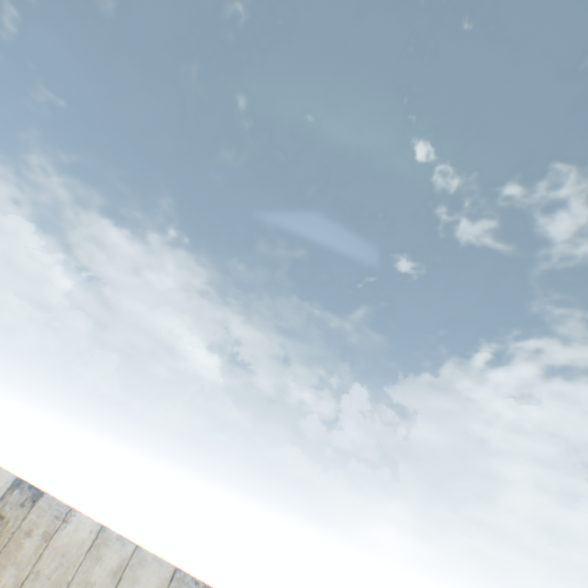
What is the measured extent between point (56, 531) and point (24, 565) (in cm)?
84

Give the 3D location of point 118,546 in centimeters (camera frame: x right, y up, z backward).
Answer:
(-437, -627, -730)

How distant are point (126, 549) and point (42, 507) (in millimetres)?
3115

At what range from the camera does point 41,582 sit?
23.3 feet

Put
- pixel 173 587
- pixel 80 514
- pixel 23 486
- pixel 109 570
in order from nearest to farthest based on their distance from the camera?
pixel 173 587 → pixel 109 570 → pixel 80 514 → pixel 23 486

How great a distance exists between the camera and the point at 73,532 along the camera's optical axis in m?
7.69

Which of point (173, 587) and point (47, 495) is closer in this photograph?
point (173, 587)

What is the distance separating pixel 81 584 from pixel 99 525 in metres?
1.11

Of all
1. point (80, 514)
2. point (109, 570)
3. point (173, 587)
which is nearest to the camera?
point (173, 587)

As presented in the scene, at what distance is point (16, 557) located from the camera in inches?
298

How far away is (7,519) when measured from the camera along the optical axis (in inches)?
323

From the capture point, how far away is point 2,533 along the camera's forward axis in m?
8.00

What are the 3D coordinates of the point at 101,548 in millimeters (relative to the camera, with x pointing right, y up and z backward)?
(-4808, -6345, -7344)

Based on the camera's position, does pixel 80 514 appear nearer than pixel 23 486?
Yes

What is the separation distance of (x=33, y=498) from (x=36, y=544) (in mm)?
1274

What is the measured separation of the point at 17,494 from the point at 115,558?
4.05 m

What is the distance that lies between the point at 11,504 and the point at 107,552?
3.72 m

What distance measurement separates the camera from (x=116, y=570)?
700 cm

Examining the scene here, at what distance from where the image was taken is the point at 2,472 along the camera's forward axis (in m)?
9.15

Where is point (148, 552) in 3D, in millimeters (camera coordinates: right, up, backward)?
(-3516, -6244, -7098)

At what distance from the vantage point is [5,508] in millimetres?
8422

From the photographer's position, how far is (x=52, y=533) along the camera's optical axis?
25.5 feet
